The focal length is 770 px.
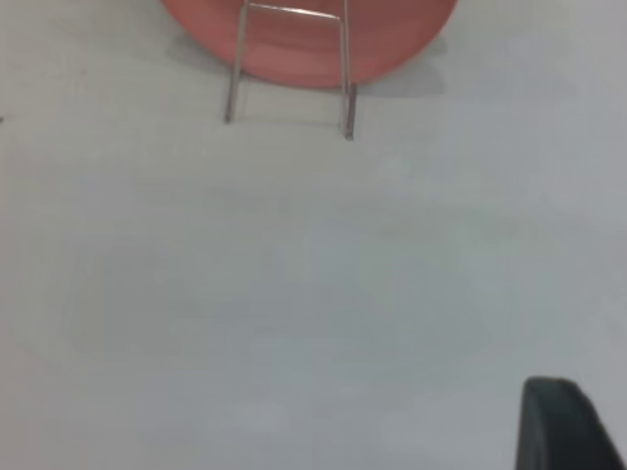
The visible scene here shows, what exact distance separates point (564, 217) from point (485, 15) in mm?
190

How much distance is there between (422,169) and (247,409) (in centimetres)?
20.4

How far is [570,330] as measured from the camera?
0.464 metres

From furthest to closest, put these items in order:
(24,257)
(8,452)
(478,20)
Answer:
1. (478,20)
2. (24,257)
3. (8,452)

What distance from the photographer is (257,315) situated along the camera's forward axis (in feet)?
1.510

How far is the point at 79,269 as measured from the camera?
47.2 centimetres

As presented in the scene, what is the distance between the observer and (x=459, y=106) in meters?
0.556

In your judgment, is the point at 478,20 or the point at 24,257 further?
the point at 478,20

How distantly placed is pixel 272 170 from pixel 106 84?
13.9 cm

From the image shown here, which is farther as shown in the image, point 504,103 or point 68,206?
point 504,103

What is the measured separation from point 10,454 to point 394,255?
0.806ft

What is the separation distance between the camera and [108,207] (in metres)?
0.497

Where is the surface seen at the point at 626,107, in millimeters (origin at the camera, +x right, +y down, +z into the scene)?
(227, -93, 562)

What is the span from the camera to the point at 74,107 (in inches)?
21.25

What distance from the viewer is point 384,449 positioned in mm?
421

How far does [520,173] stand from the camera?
52.6 centimetres

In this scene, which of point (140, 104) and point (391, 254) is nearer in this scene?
point (391, 254)

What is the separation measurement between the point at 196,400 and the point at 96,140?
0.656 ft

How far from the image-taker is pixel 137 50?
22.47 inches

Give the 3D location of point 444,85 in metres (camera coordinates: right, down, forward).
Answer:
(0.096, -0.109, 0.566)

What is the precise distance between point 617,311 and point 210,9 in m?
0.331

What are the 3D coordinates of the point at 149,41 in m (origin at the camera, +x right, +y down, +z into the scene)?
(-0.121, -0.143, 0.576)

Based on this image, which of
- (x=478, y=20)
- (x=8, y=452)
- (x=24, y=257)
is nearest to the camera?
(x=8, y=452)
